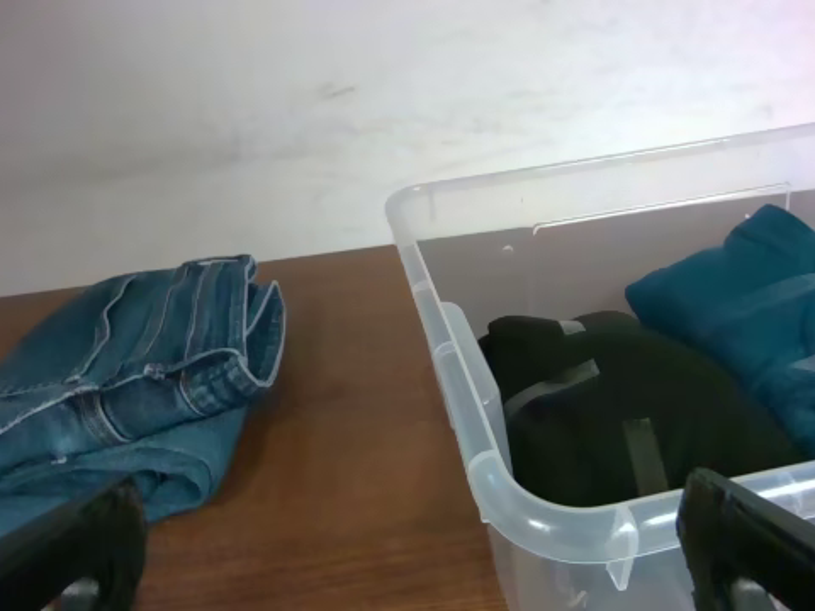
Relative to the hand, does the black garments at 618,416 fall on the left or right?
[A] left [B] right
B
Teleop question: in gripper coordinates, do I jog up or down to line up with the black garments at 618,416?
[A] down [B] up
A
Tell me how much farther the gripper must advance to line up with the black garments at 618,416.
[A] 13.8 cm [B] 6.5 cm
A
